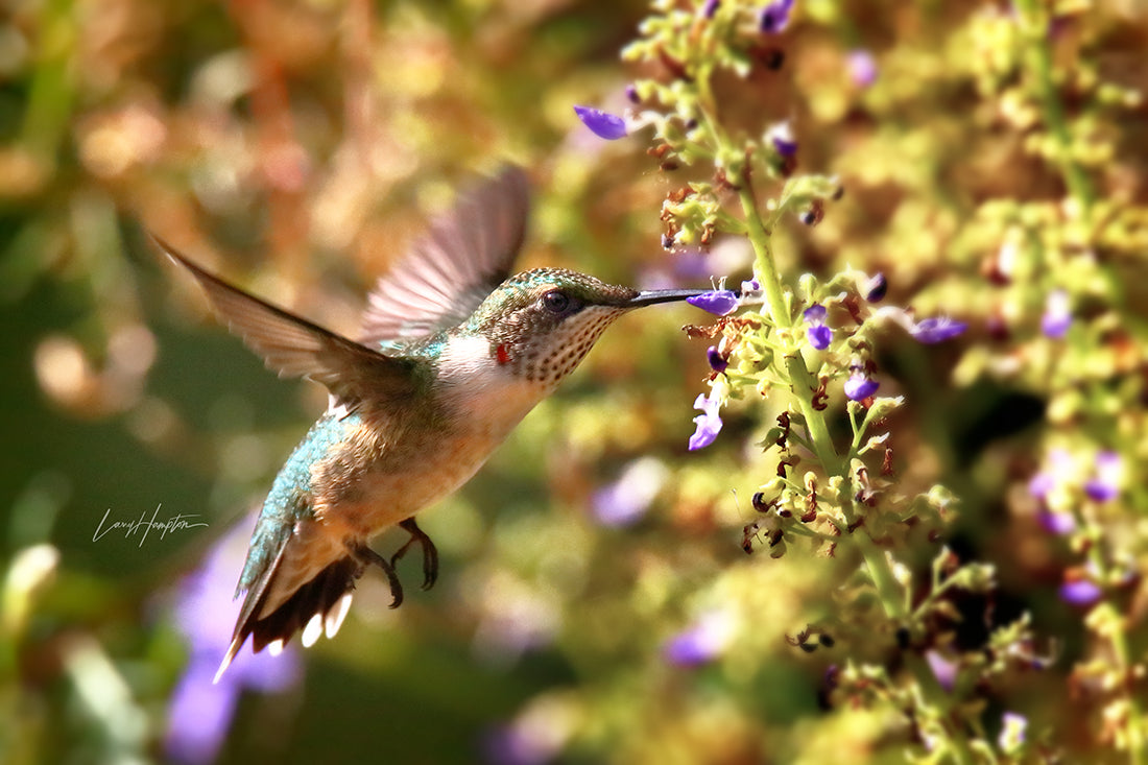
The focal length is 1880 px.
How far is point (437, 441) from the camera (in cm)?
24.9
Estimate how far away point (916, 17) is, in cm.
36.4
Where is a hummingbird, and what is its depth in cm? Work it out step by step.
Location: (405, 401)
Endpoints: (217, 682), (525, 175)
Span in pixels = √((525 - 217)² + (682 - 175)²) = 593 px
Physical span ≈ 8.1 cm
Distance = focal length · physical span / span in pixels = 1880 · 8.1 / 593 = 25.7 cm
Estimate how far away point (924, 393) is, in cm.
35.7
